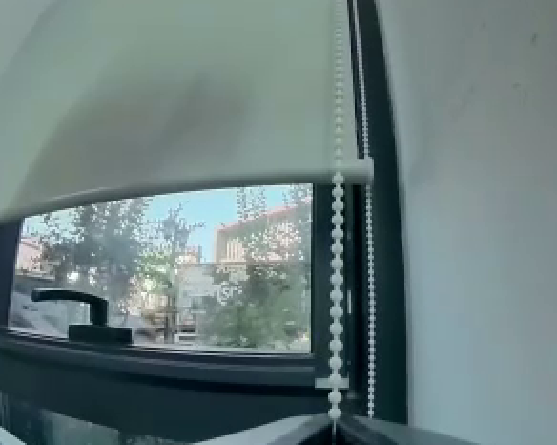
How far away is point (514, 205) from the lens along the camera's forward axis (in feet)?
0.22

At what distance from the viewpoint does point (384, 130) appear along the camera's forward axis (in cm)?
26.7

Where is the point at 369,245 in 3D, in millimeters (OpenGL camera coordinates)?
(77, -18, -237)

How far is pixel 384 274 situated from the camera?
0.22 meters

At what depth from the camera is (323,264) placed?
27.4 cm

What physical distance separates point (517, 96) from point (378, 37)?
0.32 m

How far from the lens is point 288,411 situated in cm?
24.6

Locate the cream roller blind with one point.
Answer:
(165,79)

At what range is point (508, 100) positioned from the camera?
0.220 feet

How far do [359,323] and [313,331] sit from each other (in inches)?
1.76

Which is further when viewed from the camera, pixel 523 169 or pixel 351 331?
pixel 351 331

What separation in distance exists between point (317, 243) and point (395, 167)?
10.5cm

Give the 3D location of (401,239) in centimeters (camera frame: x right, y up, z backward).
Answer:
(10.3, -1.2, -22.9)

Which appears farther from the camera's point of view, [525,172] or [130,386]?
[130,386]

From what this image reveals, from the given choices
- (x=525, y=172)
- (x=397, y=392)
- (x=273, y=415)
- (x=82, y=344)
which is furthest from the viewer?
(x=82, y=344)

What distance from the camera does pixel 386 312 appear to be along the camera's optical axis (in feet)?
0.69

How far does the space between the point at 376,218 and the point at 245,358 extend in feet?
0.64

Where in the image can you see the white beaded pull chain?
[336, 295]

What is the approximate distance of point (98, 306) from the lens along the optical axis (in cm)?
38.4
